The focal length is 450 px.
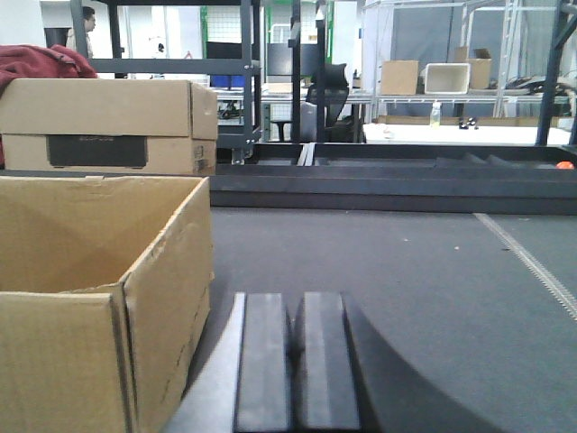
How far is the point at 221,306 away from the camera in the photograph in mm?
667

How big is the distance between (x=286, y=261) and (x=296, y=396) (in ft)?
2.424

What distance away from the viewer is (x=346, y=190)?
1061mm

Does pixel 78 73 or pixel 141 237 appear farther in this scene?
pixel 78 73

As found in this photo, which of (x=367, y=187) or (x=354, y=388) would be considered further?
(x=367, y=187)

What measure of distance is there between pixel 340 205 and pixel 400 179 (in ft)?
0.502

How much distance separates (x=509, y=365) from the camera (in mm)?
534

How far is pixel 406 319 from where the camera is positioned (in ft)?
2.060

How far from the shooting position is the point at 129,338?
321 millimetres

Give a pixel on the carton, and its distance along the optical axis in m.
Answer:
(100, 289), 0.296 m

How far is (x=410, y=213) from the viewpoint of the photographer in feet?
3.374

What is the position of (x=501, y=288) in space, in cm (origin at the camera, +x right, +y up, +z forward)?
(33.6, -13.5, 70.8)

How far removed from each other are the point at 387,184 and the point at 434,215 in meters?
0.125

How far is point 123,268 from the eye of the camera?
0.631 meters

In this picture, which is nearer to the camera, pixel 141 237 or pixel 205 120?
pixel 141 237

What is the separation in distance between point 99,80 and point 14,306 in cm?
86.1

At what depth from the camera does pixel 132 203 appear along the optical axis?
23.92 inches

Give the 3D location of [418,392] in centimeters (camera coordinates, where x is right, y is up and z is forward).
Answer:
(2.2, -3.1, 7.4)
